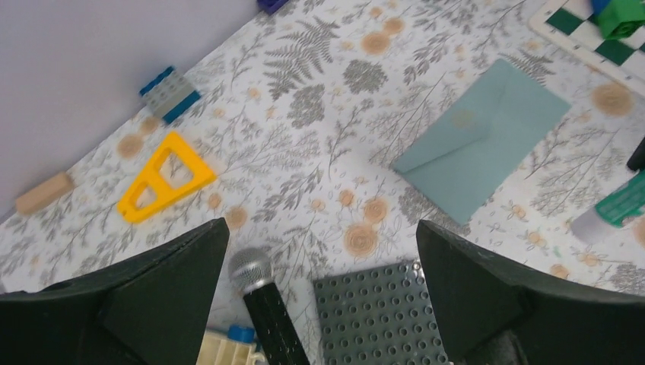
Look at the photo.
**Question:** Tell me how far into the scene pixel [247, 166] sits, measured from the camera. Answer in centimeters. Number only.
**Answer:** 44.0

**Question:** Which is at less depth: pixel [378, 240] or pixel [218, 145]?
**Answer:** pixel [378, 240]

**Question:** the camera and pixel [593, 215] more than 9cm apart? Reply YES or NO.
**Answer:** YES

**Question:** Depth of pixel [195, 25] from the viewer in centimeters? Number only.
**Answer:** 46.6

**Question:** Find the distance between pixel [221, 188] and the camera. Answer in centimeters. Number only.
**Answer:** 43.5

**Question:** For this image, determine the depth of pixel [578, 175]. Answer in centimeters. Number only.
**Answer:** 38.8

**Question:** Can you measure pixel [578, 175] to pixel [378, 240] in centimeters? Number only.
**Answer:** 25.3

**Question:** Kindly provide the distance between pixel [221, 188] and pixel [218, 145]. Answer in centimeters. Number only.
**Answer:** 6.4

